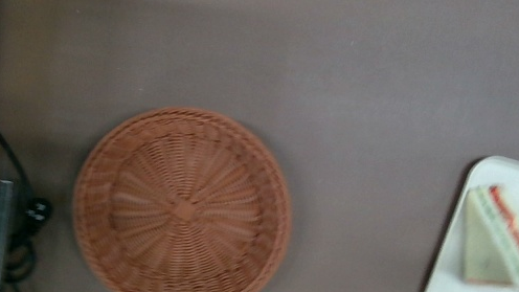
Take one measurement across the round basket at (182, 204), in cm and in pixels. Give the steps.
True span ~ 29.2 cm
Edge pixels: (74, 212), (290, 212)
Span in the image = 290 - 74 = 216 px
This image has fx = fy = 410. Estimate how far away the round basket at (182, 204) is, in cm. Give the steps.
Distance from the camera = focal length * true span / span in the image = 410 * 29.2 / 216 = 55.4 cm
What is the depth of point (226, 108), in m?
0.573
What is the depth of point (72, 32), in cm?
56.5
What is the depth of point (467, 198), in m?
0.578
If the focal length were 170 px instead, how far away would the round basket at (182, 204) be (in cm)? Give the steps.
Distance from the camera = focal length * true span / span in the image = 170 * 29.2 / 216 = 23.0 cm
